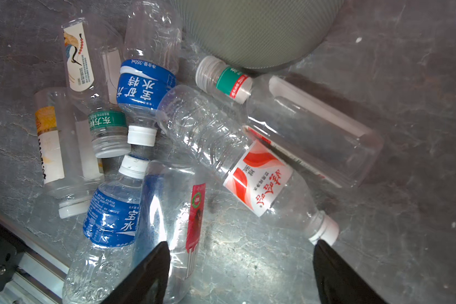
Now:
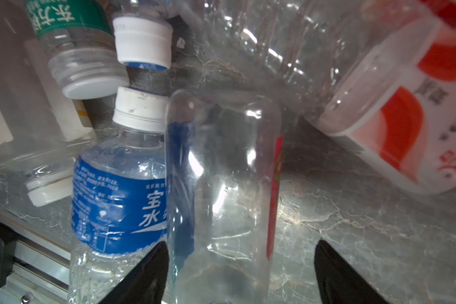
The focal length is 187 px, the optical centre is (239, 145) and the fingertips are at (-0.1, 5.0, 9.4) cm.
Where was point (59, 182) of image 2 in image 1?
[78, 204]
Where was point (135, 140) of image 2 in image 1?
[128, 182]
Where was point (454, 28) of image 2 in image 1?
[265, 145]
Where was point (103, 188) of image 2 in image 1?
[107, 205]
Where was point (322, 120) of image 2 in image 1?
[216, 178]
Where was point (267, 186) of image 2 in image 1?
[190, 212]
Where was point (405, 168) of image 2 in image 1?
[247, 203]
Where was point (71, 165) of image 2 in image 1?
[87, 195]
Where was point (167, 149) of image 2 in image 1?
[142, 189]
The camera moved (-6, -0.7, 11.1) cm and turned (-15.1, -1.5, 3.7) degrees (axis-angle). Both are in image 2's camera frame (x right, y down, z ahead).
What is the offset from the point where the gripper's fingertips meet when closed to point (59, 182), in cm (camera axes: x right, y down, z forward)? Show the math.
Match in image 1: (78, 204)
Lens distortion: small
With the camera's turn undone = (78, 204) rotated by (15.1, 1.5, -3.7) degrees = (97, 161)
Shift in x = 97 − 59 = 38 px
Pixels from centre = 97 − 239 = -142 px
Depth = (focal length × move right − pixels from centre × move ahead) / shift = (187 × (-6) − (-142) × 11.1) / 38 = (-1122 − (-1576.2)) / 38 = 454.2 / 38 = 12.0 cm
Right of the camera ≈ -11.6 cm
Down from the camera ≈ 2.2 cm
Offset = (right, down, depth) − fingertips = (-11.6, 2.2, 12.0) − (-0.1, 5.0, 9.4) = (-11.5, -2.8, 2.6) cm
Would the fingertips close on that exact spot? no
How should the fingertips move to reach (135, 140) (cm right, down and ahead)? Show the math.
Match in image 1: (128, 182)
Lens distortion: small
With the camera's turn undone = (128, 182) rotated by (15.1, 1.5, -3.7) degrees = (138, 139)
Shift in x = 138 − 135 = 3 px, too small to triangulate
Depth by eye ≈ 11.3 cm
Right of the camera = (x − centre x) × depth / focal length = (135 − 239) × 11.3 / 187 = -6.3 cm
Down from the camera = (y − centre y) × depth / focal length = (140 − 145) × 11.3 / 187 = -0.3 cm
Offset = (right, down, depth) − fingertips = (-6.3, -0.3, 11.3) − (-0.1, 5.0, 9.4) = (-6.2, -5.3, 1.9) cm
Would the fingertips close on that exact spot? no
